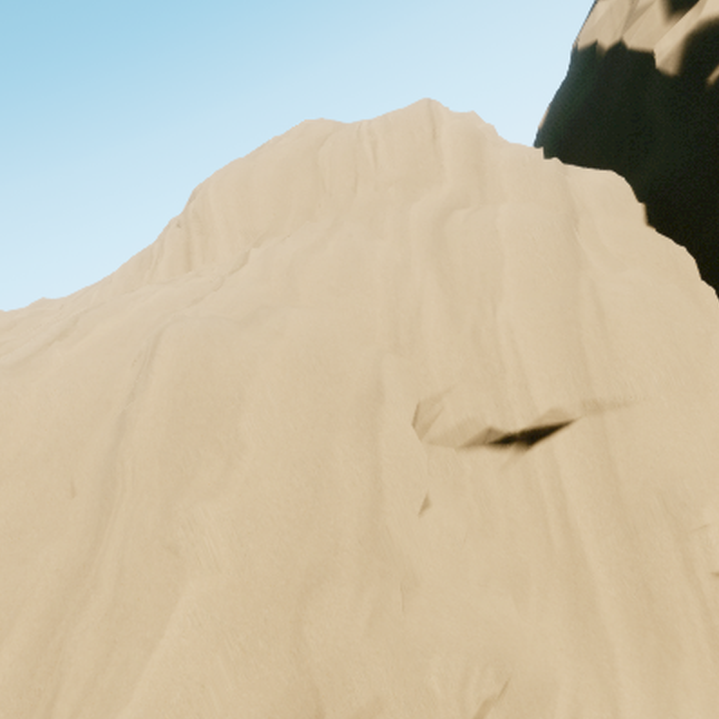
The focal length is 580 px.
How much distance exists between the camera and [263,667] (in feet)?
22.6

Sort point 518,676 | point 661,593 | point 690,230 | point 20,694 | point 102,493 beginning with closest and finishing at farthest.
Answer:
point 20,694, point 102,493, point 518,676, point 661,593, point 690,230

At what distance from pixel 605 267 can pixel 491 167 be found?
3.13m

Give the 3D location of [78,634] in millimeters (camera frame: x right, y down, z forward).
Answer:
(-3133, 3030, 6389)

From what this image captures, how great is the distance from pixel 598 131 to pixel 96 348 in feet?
47.0

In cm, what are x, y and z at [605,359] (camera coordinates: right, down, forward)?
(385, -7, 1004)

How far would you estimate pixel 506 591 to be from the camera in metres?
9.10

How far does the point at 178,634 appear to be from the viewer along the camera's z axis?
6407 mm

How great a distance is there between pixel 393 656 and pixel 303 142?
11854 millimetres

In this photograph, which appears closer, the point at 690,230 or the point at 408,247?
the point at 408,247

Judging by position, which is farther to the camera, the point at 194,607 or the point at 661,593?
the point at 661,593

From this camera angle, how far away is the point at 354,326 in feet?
33.6

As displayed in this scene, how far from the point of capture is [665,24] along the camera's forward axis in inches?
521

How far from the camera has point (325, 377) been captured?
9008mm

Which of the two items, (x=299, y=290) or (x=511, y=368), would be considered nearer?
(x=511, y=368)

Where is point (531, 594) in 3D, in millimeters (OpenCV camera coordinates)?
(2426, 3383, 9441)

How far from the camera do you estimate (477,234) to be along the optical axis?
1122cm

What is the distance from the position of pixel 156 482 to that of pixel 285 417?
6.50ft

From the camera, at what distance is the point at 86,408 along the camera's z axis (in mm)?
8569

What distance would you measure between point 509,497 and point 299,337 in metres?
4.35

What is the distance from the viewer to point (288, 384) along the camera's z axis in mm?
8676

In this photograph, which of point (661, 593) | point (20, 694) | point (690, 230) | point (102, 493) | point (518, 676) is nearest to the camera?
point (20, 694)

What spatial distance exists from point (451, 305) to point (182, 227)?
7.39 meters
